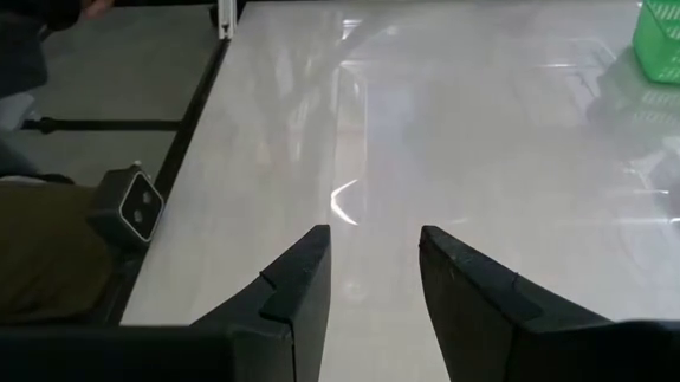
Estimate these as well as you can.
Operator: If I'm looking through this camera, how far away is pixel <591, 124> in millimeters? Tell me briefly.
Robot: 378 mm from the camera.
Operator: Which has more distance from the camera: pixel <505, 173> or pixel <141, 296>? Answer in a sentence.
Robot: Pixel <505, 173> is deeper.
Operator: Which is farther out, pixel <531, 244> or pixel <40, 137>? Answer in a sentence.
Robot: Pixel <40, 137> lies farther out.
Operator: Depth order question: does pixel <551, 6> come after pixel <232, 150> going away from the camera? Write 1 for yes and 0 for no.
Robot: 1
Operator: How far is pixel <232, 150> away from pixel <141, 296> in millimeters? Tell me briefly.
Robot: 153 mm or so.
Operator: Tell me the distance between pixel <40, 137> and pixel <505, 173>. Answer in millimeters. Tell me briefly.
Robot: Around 1963 mm.
